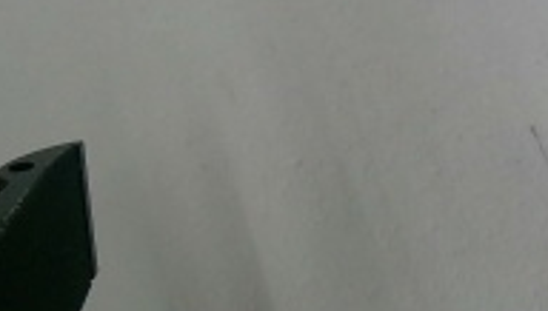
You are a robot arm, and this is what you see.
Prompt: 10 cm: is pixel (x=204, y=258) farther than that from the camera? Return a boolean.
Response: true

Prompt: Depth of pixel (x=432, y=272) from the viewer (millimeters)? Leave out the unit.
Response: 174

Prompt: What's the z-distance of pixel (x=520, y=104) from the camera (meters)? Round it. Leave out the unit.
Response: 0.19

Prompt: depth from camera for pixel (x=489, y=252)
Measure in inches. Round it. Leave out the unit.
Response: 7

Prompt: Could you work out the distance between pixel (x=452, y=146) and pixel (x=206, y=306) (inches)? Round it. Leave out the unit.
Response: 3

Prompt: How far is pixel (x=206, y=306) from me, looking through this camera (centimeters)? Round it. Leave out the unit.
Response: 17

